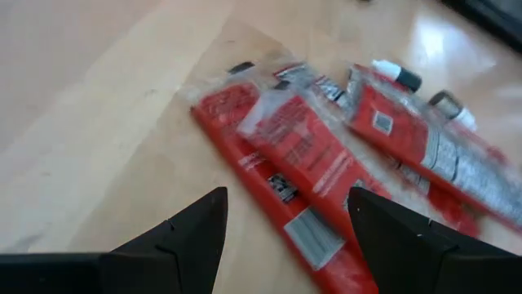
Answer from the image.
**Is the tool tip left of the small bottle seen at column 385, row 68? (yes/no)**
Yes

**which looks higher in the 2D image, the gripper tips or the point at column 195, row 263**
The gripper tips

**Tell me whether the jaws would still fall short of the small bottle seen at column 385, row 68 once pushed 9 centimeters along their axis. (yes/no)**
Yes

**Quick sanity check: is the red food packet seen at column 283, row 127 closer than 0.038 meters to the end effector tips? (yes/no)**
No

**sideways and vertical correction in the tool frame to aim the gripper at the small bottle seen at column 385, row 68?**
Right by 10.3 centimeters; up by 4.3 centimeters

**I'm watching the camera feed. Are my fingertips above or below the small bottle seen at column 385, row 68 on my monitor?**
Below

